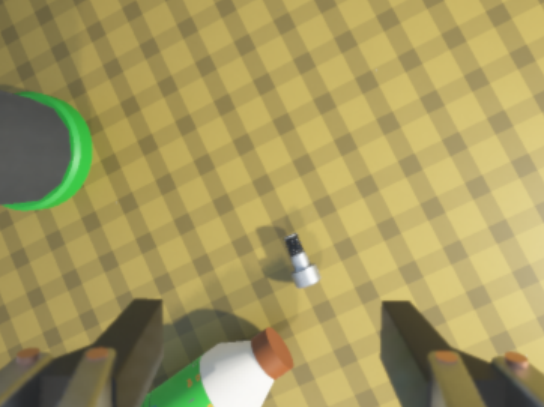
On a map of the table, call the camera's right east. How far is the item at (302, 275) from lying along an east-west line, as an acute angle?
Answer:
68 degrees
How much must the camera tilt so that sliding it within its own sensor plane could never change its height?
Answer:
9 degrees
